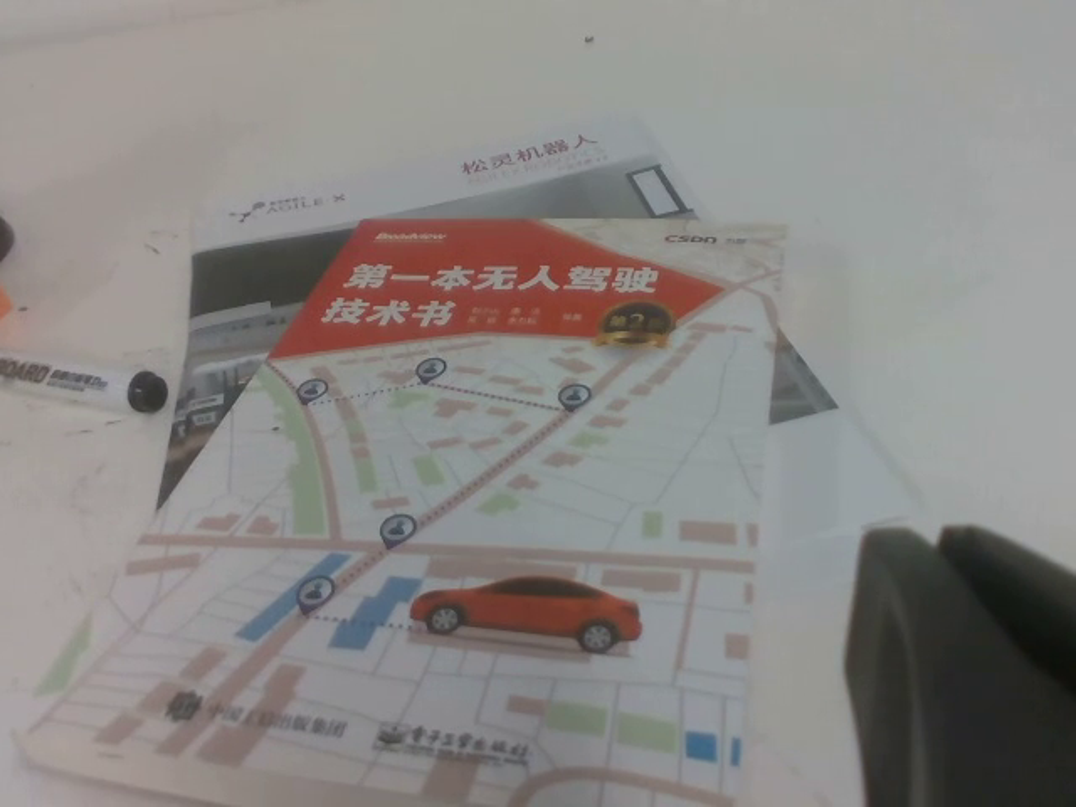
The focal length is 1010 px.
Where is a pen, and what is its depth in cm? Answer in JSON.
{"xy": [121, 390], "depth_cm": 37.8}
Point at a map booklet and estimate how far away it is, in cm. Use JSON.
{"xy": [446, 570], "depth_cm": 28.6}
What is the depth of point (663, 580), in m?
0.28
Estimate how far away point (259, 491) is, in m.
0.32
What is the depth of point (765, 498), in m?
0.30
